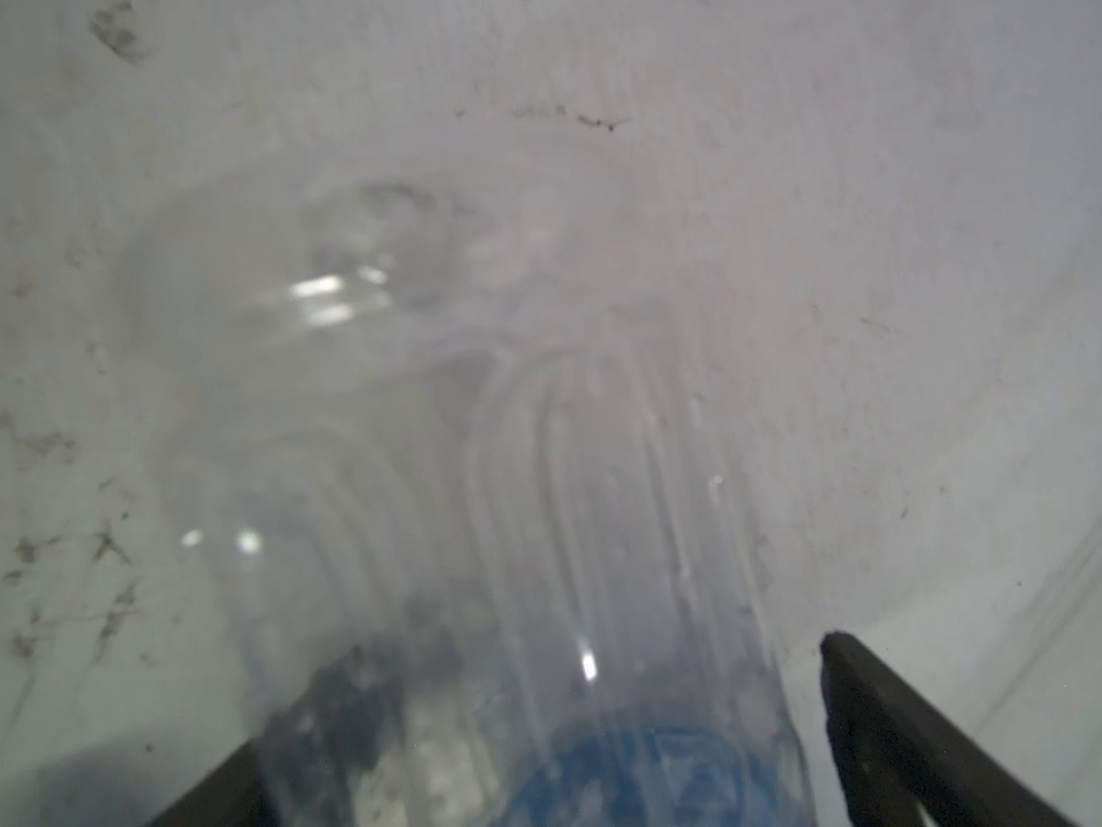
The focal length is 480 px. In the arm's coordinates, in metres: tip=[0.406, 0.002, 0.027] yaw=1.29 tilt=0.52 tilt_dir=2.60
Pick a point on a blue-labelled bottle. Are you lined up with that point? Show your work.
Blue-labelled bottle: at (515, 551)
Spot straight below the gripper: (586, 632)
Gap right in the image: about -0.015 m
Gap up in the image: about 0.017 m
Image right, in the arm's axes = (cos(yaw), sin(yaw)) = (cos(1.29), sin(1.29)) = (0.277, 0.961)
Image up, in the arm's axes = (-sin(yaw), cos(yaw)) = (-0.961, 0.277)
Move = gap right * image right + gap up * image up = -0.015 * (0.277, 0.961) + 0.017 * (-0.961, 0.277) = (-0.020, -0.010) m
New position = tip + move = (0.406, 0.002) + (-0.020, -0.010) = (0.386, -0.008) m
Distance to move = sqrt((-0.020)^2 + (-0.010)^2) = 0.022 m
Lined up (within 0.02 m)? 0.022 >= 0.02, so no
